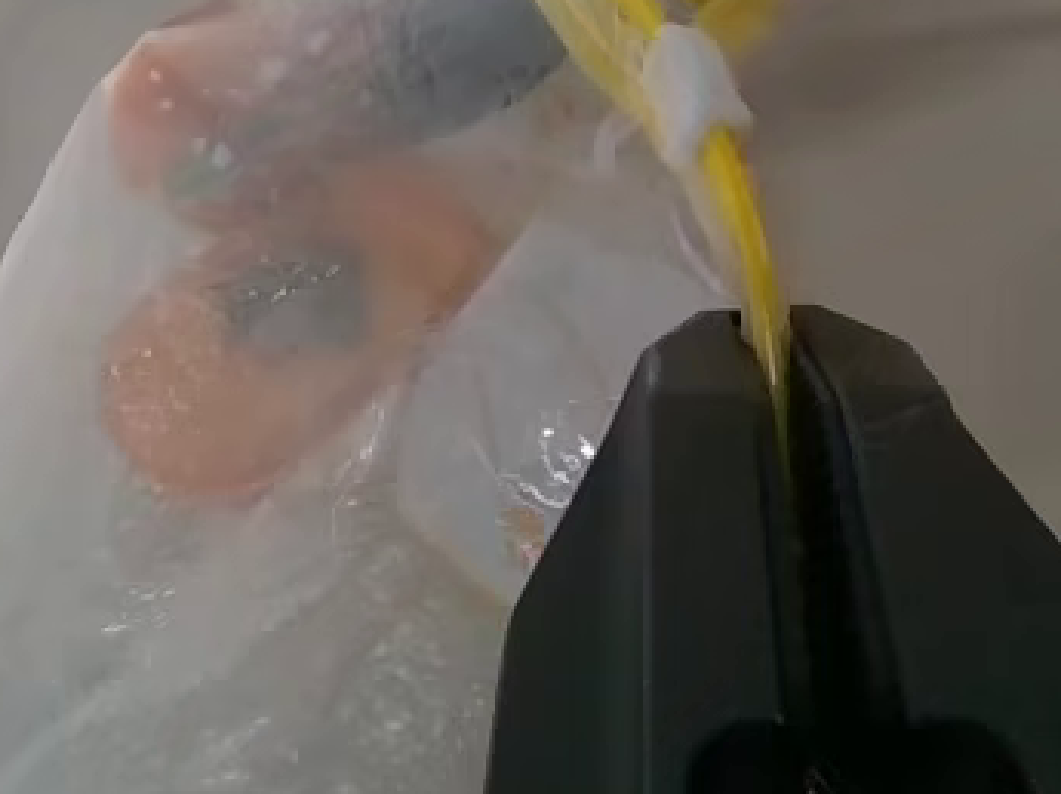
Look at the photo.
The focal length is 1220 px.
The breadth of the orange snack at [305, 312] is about 77 mm.
